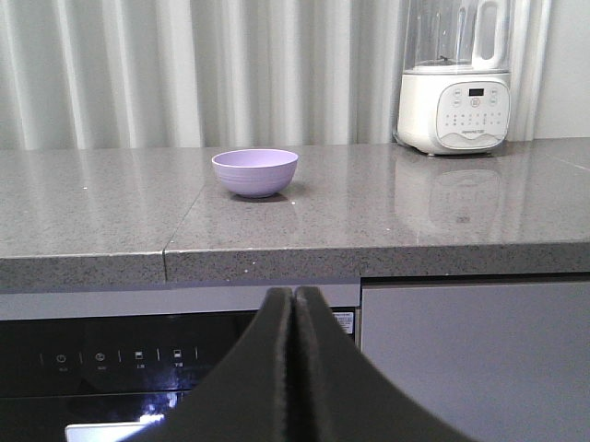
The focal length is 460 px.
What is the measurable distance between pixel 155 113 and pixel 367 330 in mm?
805

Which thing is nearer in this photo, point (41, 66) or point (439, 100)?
point (439, 100)

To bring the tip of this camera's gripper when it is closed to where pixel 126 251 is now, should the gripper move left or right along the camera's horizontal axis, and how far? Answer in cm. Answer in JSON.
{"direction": "left", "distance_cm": 18.8}

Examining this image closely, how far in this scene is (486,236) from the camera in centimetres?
54.2

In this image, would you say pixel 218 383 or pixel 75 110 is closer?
pixel 218 383

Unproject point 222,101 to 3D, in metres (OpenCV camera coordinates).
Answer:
(-0.173, -0.259, 1.121)

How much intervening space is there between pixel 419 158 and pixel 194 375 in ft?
2.022

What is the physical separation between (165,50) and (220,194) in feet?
1.751

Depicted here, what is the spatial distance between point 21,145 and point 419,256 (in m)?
1.064

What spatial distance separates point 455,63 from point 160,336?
777 millimetres

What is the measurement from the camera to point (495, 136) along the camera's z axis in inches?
36.38

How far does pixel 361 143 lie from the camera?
3.832 feet

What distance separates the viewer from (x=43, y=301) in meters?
0.542

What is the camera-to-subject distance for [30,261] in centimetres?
51.4

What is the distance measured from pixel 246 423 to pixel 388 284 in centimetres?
50.8

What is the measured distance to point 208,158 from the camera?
0.986 metres

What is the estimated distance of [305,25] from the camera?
1.063m

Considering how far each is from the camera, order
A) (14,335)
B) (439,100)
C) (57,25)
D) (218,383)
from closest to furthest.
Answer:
1. (218,383)
2. (14,335)
3. (439,100)
4. (57,25)

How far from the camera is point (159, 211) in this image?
0.654 m

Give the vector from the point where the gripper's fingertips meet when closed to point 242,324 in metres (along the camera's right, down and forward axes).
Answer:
(-0.063, 0.114, 0.445)

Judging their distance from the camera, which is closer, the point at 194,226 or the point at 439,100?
the point at 194,226

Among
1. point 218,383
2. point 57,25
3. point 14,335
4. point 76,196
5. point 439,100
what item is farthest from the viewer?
point 57,25

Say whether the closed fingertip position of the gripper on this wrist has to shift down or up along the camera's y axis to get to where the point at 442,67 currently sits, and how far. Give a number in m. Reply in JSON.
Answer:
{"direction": "up", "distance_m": 0.311}

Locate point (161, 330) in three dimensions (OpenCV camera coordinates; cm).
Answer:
(-16.1, 15.0, 56.4)

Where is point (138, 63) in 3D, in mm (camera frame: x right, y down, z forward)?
(-361, -338, 1078)

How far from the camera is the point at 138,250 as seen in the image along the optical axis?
51.9 cm

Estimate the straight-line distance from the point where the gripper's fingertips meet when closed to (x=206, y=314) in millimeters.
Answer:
463
